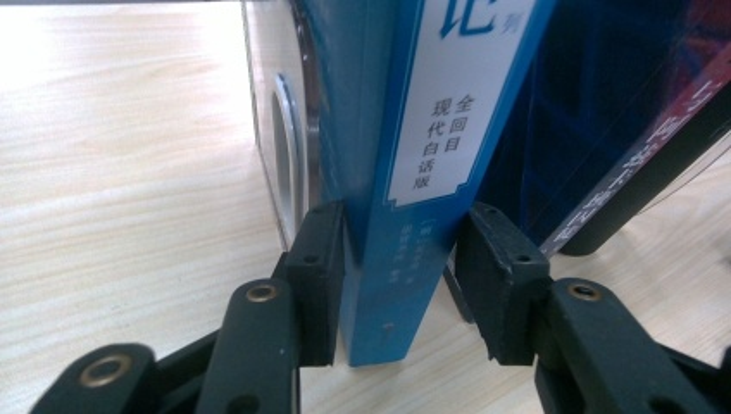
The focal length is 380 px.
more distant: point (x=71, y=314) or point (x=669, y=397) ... point (x=71, y=314)
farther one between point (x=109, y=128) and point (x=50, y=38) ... point (x=50, y=38)
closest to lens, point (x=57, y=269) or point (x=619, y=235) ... point (x=57, y=269)
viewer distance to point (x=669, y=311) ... 0.24 m
